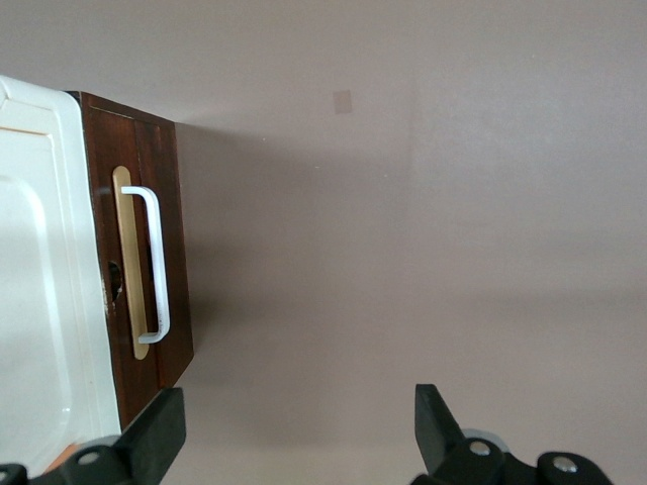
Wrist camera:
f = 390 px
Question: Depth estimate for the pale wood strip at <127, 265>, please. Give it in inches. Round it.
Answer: Looks like 16 inches.

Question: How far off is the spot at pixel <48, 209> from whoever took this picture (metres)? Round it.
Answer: Estimated at 0.30 metres.

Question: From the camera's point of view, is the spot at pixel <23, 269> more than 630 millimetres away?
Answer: Nope.

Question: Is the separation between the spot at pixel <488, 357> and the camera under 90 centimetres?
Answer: Yep.

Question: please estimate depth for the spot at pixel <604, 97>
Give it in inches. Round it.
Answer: Roughly 21 inches from the viewpoint.

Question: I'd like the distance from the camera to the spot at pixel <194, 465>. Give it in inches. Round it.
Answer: Roughly 25 inches.

